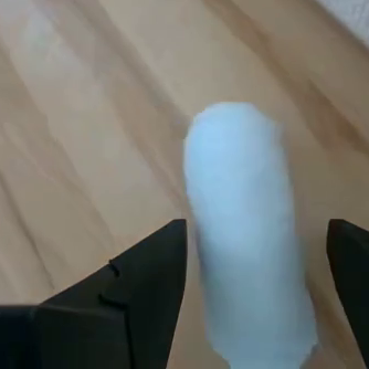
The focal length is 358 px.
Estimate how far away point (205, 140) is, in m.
0.121
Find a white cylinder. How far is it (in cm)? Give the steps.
Location: (246, 231)
Edges: (196, 245), (294, 230)
Size in the image = √((294 − 196)² + (245 − 230)²) = 99 px
Real size ≈ 3.2 cm
Distance from the camera = focal length × real size / size in the image = 358 × 3.2 / 99 = 11.6 cm
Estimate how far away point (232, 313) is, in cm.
10.7
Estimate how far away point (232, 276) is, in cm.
10.8
